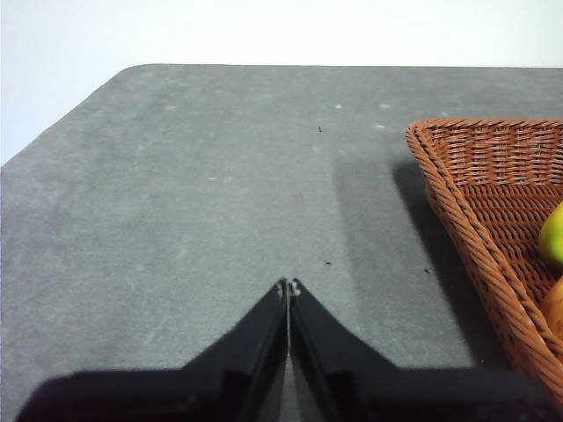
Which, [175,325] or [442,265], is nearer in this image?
[175,325]

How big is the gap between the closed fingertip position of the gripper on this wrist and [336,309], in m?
0.145

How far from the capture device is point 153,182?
39.7 centimetres

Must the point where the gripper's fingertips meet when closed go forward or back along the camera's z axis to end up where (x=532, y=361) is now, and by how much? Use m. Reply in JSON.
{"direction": "forward", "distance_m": 0.043}

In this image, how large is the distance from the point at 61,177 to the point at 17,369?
0.737 feet

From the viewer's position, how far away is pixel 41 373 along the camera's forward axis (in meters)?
0.230

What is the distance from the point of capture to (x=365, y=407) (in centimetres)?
5.1

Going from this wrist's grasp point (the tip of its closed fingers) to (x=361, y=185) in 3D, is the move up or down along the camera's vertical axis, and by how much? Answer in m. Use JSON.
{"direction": "up", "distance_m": 0.053}

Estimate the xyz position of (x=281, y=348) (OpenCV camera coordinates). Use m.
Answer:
(-0.002, 0.038, 0.111)

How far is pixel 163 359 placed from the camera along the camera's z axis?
238 millimetres

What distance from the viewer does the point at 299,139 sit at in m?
0.478

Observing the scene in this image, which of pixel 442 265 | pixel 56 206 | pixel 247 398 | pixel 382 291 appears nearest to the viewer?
pixel 247 398

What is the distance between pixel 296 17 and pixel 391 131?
1.006 ft

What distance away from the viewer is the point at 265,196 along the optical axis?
0.378 m

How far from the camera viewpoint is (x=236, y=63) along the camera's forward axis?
2.334ft

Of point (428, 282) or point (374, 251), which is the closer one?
point (428, 282)

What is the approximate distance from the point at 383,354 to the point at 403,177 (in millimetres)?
214

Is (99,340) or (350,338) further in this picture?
(99,340)

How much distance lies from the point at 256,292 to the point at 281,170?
0.554 ft

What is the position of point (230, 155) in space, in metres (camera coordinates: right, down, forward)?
(-0.064, -0.063, 0.445)

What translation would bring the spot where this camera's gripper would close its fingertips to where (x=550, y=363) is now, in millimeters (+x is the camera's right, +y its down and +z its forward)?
(111, 37, 36)

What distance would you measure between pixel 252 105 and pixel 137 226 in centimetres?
29.2

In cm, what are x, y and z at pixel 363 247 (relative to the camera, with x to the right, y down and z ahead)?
(6.1, 2.9, 32.0)

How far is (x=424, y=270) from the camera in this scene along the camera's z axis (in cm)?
30.0

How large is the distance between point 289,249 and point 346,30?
0.509 m

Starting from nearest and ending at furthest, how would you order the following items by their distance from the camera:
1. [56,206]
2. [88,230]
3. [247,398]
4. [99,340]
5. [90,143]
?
[247,398] → [99,340] → [88,230] → [56,206] → [90,143]

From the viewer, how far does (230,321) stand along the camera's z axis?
0.260m
